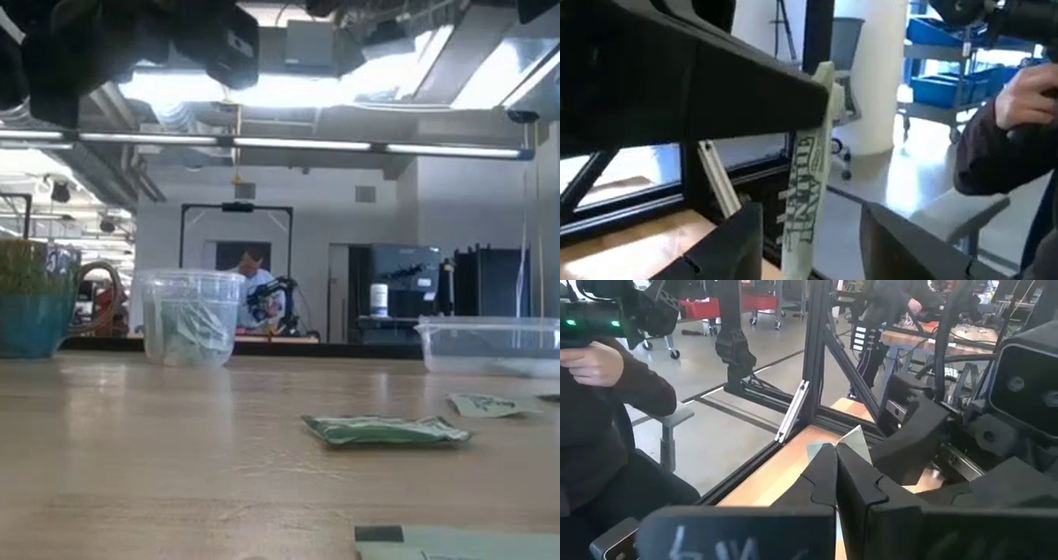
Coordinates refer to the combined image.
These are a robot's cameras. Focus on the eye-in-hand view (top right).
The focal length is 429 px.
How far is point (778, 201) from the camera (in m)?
0.757
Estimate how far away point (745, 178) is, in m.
0.719
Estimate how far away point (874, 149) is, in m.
3.301
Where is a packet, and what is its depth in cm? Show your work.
Location: (795, 238)
Edges: (789, 181), (826, 188)
Apparent size = sqrt((826 - 789)^2 + (188 - 181)^2) = 38 px
Actual size: about 1.0 cm
Distance from the camera = focal length * actual size / apparent size = 429 * 1.0 / 38 = 11.3 cm
